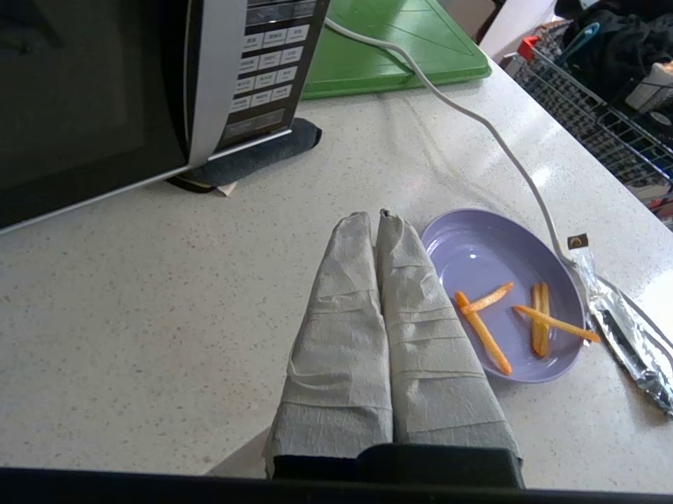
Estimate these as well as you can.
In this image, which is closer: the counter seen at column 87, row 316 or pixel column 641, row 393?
The counter seen at column 87, row 316 is closer to the camera.

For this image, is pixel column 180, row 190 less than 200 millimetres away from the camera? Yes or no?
No.

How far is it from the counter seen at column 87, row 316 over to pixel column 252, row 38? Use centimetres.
About 24.9 centimetres, straight-line.

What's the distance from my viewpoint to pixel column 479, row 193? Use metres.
That's 0.578 metres.

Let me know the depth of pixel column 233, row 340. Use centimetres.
38.1 centimetres.

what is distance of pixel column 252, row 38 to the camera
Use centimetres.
Maybe 34.0 centimetres.

